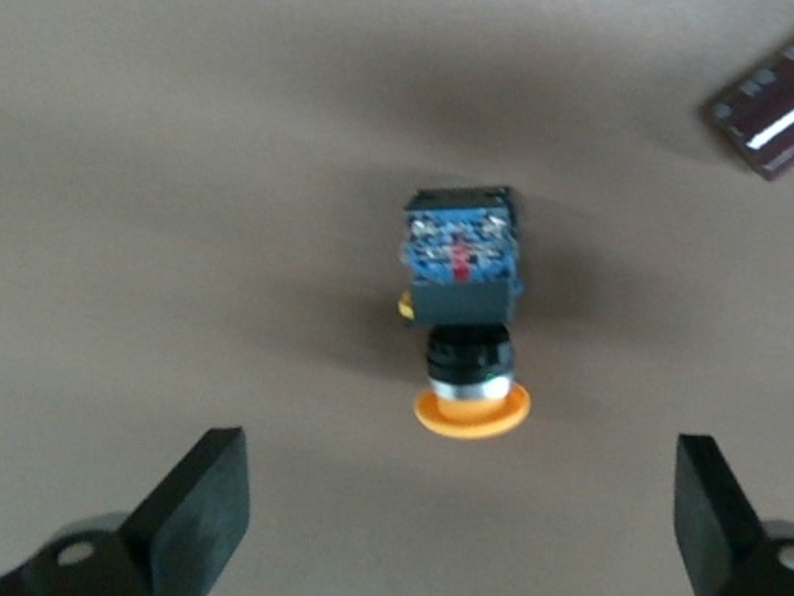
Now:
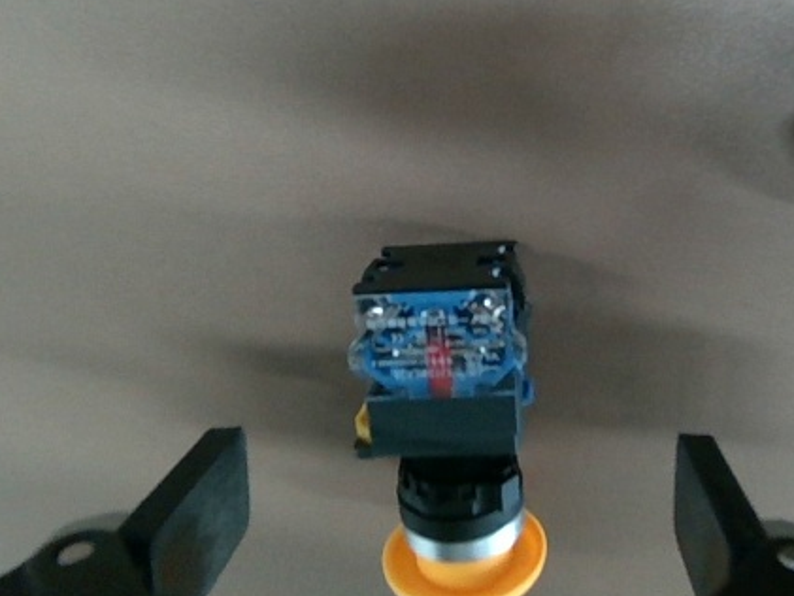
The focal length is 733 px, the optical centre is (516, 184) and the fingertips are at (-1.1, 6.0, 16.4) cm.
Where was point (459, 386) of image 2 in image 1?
[472, 274]
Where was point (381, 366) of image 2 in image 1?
[421, 260]
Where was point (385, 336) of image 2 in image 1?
[424, 240]
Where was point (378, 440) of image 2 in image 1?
[417, 315]
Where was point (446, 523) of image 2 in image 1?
[460, 371]
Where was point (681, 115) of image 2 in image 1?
[620, 102]
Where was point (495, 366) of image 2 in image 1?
[497, 261]
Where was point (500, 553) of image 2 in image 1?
[497, 398]
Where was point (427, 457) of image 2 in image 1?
[450, 325]
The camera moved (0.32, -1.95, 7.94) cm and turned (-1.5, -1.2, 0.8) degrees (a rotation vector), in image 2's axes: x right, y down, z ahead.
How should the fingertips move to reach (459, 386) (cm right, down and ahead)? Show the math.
Match in image 1: (472, 274)
Lens distortion: small
Without the rotation = (472, 274) rotated by (1.5, 1.2, -0.8) degrees = (489, 255)
Disparity in y = 255 - 386 = -131 px
Pixels from centre = 255 - 184 = 71 px
Depth = (focal length × move down - pixels from centre × move ahead) / disparity = (733 × (-1.95) - 71 × 7.94) / (-131) = (-1429.35 - 563.74) / (-131) = -1993.09 / (-131) = 15.2 cm
Right of the camera = (x - centre x) × depth / focal length = (459 - 516) × 15.2 / 733 = -1.2 cm
Down from the camera = (y - centre y) × depth / focal length = (386 - 184) × 15.2 / 733 = 4.2 cm
Offset = (right, down, depth) - fingertips = (-1.2, 4.2, 15.2) - (-1.1, 6.0, 16.4) = (-0.1, -1.8, -1.2) cm
Is that point where the fingertips would close? no
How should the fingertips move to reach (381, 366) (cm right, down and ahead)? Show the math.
Match in image 1: (421, 260)
Lens distortion: small
Without the rotation = (421, 260) rotated by (1.5, 1.2, -0.8) degrees = (438, 242)
Disparity in y = 242 - 366 = -124 px
Pixels from centre = 242 - 184 = 58 px
Depth = (focal length × move down - pixels from centre × move ahead) / disparity = (733 × (-1.95) - 58 × 7.94) / (-124) = (-1429.35 - 460.52) / (-124) = -1889.87 / (-124) = 15.2 cm
Right of the camera = (x - centre x) × depth / focal length = (381 - 516) × 15.2 / 733 = -2.8 cm
Down from the camera = (y - centre y) × depth / focal length = (366 - 184) × 15.2 / 733 = 3.8 cm
Offset = (right, down, depth) - fingertips = (-2.8, 3.8, 15.2) - (-1.1, 6.0, 16.4) = (-1.7, -2.2, -1.2) cm
Is that point where the fingertips would close? no
